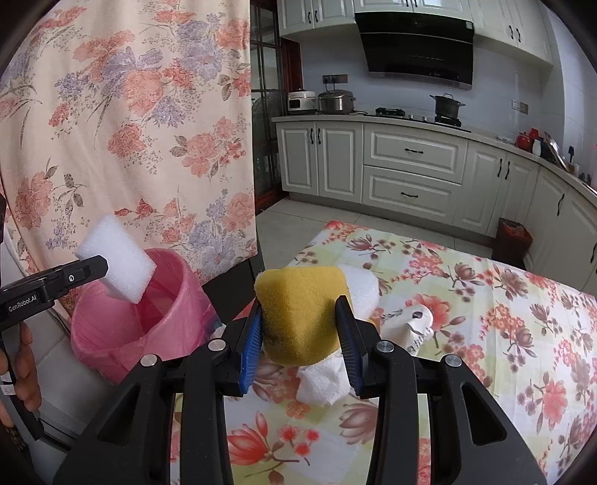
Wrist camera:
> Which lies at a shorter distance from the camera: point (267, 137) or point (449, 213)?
Should be point (449, 213).
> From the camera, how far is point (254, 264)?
Approximately 2.8 feet.
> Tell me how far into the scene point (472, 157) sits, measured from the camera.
Close to 3.6 feet.
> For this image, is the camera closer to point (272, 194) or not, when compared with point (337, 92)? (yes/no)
no
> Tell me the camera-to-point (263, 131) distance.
I'd estimate 6.5 feet.
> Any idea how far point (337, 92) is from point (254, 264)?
Best guess: 5.0 feet.
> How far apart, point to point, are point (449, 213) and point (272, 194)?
5.1 feet or so.
